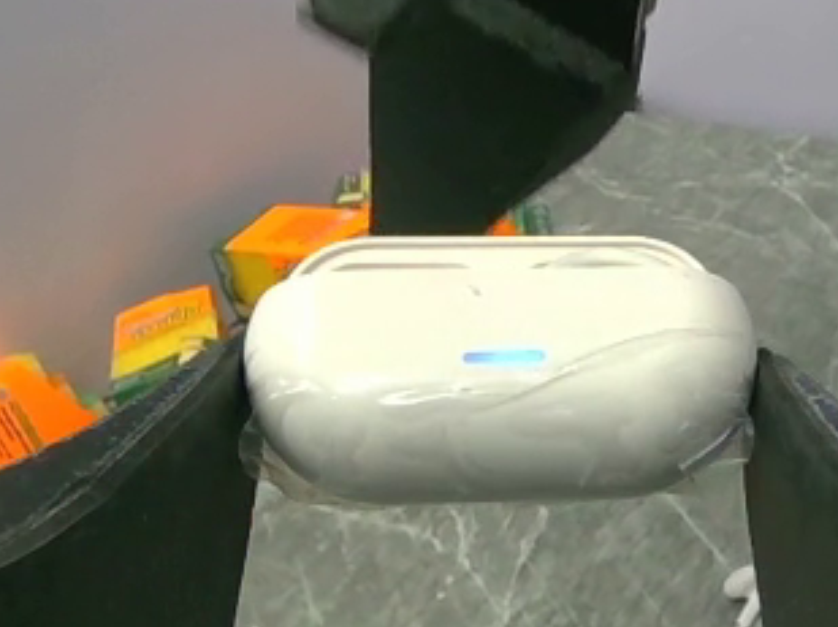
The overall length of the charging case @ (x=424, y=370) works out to 6.3 cm.
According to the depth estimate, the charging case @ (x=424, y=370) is 12.7 cm from the camera.
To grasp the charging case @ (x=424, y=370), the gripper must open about 3.4 cm.
